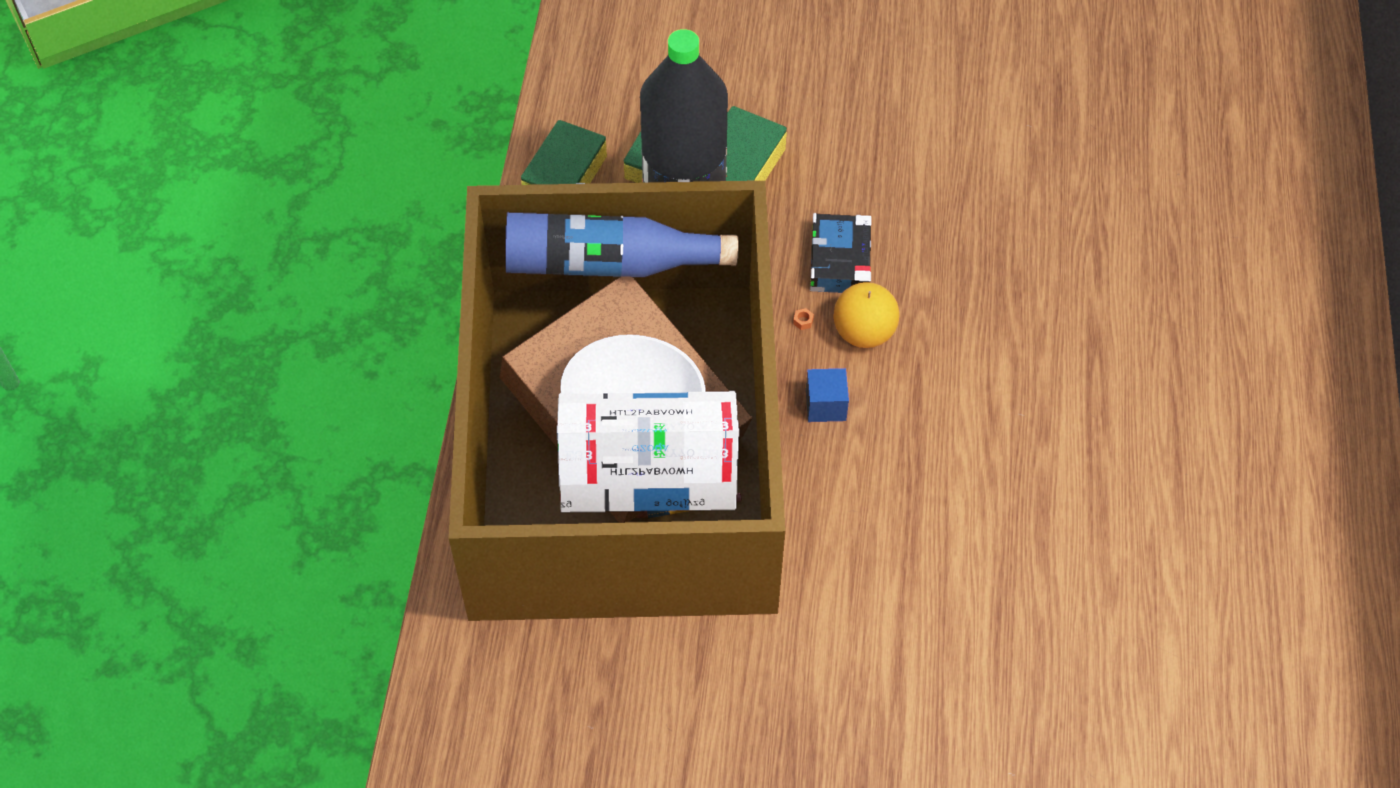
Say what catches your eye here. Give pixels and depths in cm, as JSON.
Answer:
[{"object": "bottle", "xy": [607, 246], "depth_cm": 182.7}, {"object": "box", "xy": [840, 252], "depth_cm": 199.0}]

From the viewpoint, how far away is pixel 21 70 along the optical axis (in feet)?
10.903

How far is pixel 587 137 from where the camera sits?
2.064 m

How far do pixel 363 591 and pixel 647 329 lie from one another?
1.081 meters

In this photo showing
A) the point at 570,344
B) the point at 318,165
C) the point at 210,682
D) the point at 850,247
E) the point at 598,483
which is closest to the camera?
the point at 598,483

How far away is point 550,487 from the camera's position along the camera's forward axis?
1860mm

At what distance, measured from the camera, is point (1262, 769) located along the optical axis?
5.595ft

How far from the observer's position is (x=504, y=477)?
6.123 ft

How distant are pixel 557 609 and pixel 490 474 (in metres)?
0.177

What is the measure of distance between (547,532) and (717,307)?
428 mm

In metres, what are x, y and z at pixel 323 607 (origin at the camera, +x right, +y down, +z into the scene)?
(-0.562, 0.319, 2.753)

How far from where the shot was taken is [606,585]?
1.727 meters

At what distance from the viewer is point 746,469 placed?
1872 mm

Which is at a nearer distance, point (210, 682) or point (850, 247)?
point (850, 247)

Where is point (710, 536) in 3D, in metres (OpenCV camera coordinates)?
(0.009, 0.127, 1.650)

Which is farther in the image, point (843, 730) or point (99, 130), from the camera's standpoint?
point (99, 130)

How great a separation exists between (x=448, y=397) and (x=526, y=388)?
115.9 centimetres

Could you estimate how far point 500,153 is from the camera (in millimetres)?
3223
